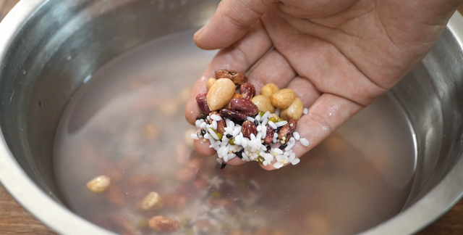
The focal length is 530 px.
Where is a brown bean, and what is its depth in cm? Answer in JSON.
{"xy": [231, 76], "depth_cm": 28.5}
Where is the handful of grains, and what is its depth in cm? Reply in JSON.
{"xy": [249, 120], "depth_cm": 26.9}
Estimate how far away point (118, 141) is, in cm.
31.3
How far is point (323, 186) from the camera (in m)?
0.293
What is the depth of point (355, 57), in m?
0.284
